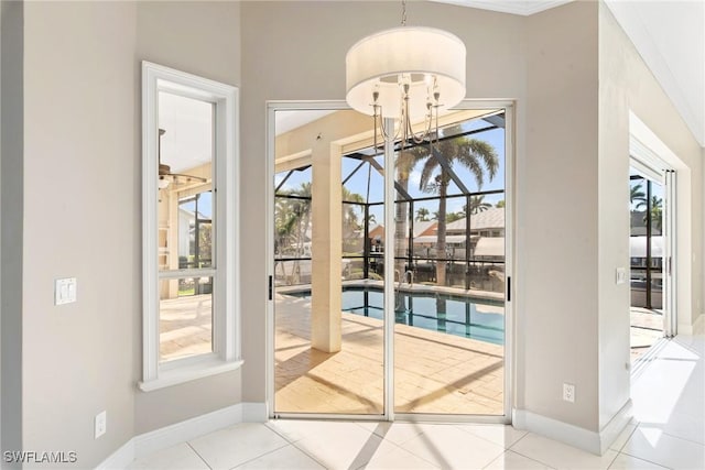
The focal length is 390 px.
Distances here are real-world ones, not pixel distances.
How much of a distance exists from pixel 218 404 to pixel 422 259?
1.84 meters

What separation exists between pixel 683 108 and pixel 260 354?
600 centimetres

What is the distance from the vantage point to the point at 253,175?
291 centimetres

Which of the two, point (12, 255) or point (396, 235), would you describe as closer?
point (12, 255)

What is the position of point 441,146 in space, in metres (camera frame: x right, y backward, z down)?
(0.68, -2.98, -0.68)

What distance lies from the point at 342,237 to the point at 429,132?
1.41 meters

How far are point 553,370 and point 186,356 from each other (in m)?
2.59

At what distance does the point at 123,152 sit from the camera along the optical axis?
2357mm

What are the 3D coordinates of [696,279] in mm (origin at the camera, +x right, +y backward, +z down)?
(5507, -6207, 705)

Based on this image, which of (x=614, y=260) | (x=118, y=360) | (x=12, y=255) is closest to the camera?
(x=12, y=255)

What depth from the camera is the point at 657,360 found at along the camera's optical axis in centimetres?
449

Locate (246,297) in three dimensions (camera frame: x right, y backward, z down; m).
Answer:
(-0.80, -2.92, 0.47)

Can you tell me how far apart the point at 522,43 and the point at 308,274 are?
7.71ft

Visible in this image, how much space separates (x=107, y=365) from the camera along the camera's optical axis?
223 centimetres

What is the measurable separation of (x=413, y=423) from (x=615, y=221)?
208 cm

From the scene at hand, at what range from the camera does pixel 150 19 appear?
8.20 feet

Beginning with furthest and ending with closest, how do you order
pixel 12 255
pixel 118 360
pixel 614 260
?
1. pixel 614 260
2. pixel 118 360
3. pixel 12 255

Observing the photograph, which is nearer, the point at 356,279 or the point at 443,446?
the point at 443,446

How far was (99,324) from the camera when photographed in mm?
2176

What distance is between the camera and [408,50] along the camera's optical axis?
1419 mm

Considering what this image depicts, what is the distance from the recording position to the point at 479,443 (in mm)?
2627

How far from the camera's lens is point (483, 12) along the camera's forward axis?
2.86m
